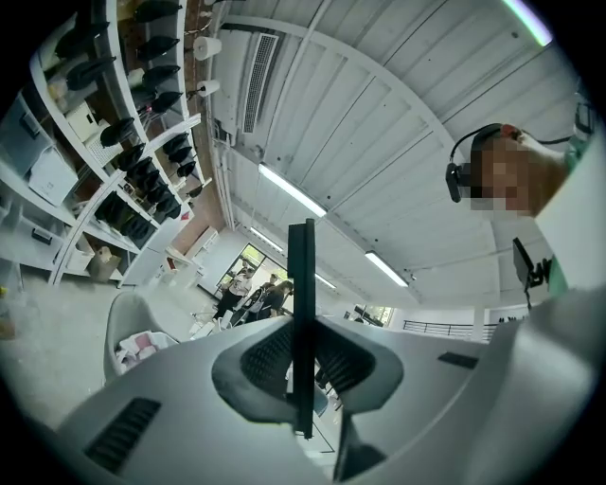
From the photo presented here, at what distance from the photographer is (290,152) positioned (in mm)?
1948

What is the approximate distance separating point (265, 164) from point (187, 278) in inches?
141.22

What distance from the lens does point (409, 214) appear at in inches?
66.62

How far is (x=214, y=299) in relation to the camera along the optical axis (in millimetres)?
4340

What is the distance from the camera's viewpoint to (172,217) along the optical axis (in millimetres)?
1458

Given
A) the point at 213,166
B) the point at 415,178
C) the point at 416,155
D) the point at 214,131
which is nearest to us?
the point at 416,155

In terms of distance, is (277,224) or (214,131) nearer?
(214,131)

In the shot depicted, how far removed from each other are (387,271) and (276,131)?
2.94 m

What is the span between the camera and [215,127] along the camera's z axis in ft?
5.50

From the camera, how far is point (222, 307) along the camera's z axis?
2.95 metres

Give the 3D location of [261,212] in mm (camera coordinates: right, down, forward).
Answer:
(-1132, -937, 3953)

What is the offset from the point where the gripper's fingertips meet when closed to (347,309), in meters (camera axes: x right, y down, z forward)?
(1.981, 2.738, 5.649)

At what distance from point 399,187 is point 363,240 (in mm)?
1259

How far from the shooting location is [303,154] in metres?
1.87

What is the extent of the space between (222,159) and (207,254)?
359.5cm

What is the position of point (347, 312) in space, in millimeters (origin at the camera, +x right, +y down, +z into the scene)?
(2036, 2924, 5741)

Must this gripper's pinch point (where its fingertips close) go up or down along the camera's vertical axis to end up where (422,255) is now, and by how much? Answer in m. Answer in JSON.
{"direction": "down", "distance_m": 0.121}

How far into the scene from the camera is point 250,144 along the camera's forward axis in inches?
83.36

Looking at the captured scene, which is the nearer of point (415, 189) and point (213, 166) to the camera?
point (415, 189)

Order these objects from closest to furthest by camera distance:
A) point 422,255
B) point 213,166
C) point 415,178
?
1. point 415,178
2. point 422,255
3. point 213,166

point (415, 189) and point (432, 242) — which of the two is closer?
point (415, 189)

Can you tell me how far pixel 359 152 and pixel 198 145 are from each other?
8.269ft

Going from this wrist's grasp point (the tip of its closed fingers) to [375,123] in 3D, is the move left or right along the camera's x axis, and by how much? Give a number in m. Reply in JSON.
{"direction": "right", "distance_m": 0.751}

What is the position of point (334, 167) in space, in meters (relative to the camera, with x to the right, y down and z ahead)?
(0.455, -1.067, 1.777)

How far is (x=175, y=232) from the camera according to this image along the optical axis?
181.3 centimetres

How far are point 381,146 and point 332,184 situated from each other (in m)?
0.89

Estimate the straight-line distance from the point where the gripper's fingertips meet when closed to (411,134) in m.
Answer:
1.80
